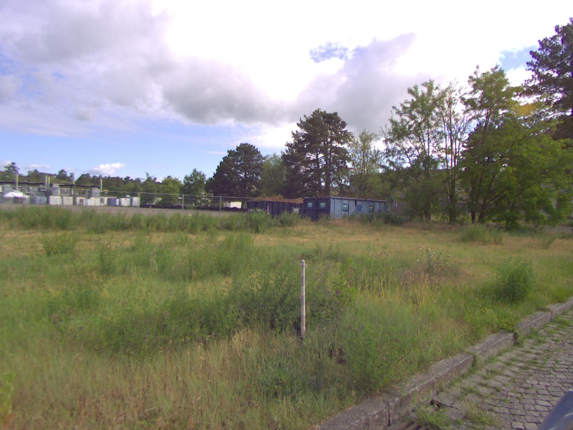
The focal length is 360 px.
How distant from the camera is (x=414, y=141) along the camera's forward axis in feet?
92.4

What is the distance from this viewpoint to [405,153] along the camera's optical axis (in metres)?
24.9

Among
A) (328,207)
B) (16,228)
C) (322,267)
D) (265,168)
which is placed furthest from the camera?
(265,168)

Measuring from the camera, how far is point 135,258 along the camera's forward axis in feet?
24.4

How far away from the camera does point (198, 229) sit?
14.9m

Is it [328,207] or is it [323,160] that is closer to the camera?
[328,207]

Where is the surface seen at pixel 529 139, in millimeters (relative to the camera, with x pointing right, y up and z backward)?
(14171, 4210, -20964)

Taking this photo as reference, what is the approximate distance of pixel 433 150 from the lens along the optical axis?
26455 millimetres

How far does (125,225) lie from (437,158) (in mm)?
22710

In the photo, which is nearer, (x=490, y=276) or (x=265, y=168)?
(x=490, y=276)

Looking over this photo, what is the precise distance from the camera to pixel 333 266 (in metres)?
8.76

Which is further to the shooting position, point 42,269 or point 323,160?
point 323,160

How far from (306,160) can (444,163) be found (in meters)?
39.0

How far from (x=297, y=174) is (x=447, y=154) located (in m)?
37.7

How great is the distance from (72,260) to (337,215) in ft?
59.4

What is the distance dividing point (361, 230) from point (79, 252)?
13.5 m

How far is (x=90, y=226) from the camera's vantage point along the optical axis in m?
13.5

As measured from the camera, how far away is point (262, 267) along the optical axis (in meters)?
7.53

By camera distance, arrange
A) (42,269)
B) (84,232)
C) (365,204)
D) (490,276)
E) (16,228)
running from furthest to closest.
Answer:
(365,204)
(16,228)
(84,232)
(490,276)
(42,269)

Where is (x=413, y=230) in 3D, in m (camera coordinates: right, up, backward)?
(7.25, -0.82, -20.56)

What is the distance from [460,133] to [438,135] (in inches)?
94.0

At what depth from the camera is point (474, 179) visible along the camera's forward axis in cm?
2352

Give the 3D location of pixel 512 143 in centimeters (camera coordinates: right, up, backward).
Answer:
(1403, 425, -2234)
